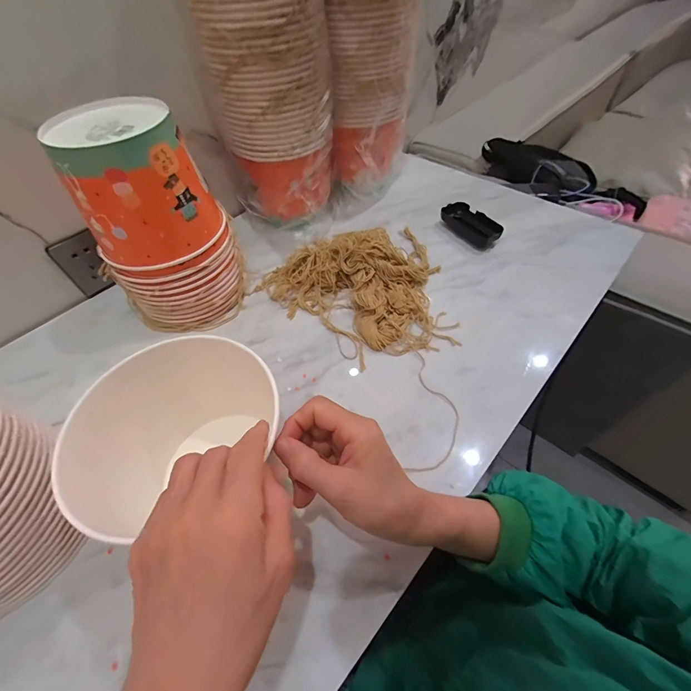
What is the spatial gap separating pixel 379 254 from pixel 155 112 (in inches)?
12.27

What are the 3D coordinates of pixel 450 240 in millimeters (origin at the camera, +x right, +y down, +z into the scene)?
(178, -179, 584)

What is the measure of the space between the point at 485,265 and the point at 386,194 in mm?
282

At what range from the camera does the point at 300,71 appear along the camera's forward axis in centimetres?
44.9

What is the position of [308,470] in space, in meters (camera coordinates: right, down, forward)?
(-0.027, 0.090, 0.247)

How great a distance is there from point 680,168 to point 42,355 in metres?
1.533

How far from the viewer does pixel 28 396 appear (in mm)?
429

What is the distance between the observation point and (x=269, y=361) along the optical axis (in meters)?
0.450

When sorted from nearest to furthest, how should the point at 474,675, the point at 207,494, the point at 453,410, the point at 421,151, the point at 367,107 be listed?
the point at 207,494
the point at 474,675
the point at 453,410
the point at 367,107
the point at 421,151

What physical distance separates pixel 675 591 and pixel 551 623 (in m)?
0.088

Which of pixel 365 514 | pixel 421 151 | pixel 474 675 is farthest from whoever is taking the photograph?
pixel 421 151

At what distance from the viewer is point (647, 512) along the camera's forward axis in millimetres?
877

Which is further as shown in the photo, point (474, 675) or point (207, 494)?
point (474, 675)

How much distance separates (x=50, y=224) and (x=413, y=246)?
52.9cm

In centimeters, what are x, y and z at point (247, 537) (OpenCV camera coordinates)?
(-5.1, 9.9, 17.7)

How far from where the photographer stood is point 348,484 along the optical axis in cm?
24.4

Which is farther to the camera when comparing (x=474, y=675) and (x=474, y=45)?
(x=474, y=45)

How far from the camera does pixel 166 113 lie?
375mm

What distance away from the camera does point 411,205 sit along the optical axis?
68.0 cm

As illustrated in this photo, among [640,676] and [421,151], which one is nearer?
[640,676]

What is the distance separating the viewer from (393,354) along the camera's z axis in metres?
0.450

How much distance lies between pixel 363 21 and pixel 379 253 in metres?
0.313

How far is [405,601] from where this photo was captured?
437mm
